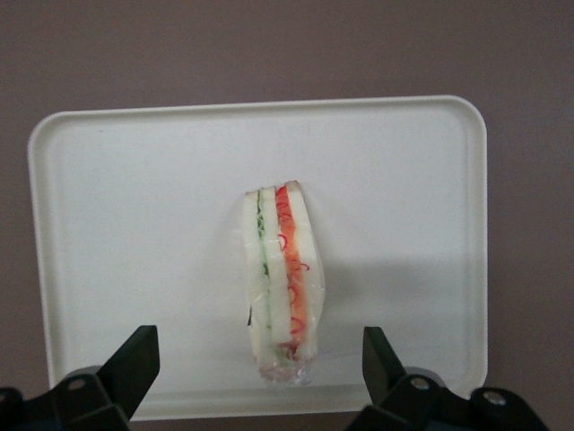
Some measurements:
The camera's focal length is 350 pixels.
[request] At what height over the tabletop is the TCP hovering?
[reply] 140 millimeters
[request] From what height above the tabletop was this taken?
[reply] 300 millimeters
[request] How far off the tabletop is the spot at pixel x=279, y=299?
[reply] 73 millimeters
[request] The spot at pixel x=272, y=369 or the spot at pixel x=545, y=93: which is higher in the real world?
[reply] The spot at pixel x=272, y=369
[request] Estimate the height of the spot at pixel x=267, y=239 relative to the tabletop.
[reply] 52 millimeters
